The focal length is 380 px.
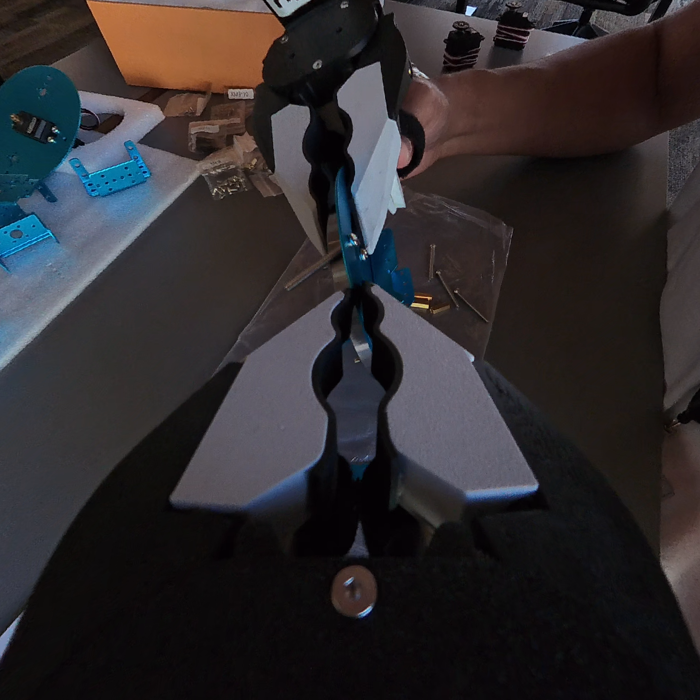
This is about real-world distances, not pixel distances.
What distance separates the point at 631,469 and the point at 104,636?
28.8 cm

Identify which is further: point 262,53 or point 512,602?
point 262,53

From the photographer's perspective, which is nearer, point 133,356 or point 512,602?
point 512,602

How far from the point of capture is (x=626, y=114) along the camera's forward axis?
32.9 centimetres

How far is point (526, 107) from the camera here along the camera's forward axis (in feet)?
1.017

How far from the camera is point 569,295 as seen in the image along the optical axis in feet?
1.015

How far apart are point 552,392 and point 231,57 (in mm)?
478

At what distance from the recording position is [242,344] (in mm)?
287

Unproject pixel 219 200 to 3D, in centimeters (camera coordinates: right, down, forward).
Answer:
(-12.5, -14.6, 36.3)

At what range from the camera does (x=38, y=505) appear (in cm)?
23.6

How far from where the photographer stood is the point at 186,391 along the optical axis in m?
0.269

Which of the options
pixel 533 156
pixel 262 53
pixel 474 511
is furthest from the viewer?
pixel 262 53

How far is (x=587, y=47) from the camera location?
0.311 meters

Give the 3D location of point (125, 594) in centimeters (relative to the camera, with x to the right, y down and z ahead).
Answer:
(-3.1, 3.3, 5.6)

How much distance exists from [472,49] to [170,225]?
1.481 feet

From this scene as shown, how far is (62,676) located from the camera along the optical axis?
46 millimetres

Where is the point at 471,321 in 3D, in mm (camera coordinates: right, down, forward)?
(96, -24, 297)

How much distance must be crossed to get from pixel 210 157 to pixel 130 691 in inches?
16.69

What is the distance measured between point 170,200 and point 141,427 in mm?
221

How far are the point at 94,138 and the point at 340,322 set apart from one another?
0.449 metres

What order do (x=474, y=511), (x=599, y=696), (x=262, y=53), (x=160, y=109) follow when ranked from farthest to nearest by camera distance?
(x=160, y=109)
(x=262, y=53)
(x=474, y=511)
(x=599, y=696)

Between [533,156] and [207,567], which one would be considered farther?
[533,156]

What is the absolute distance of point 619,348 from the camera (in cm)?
28.6
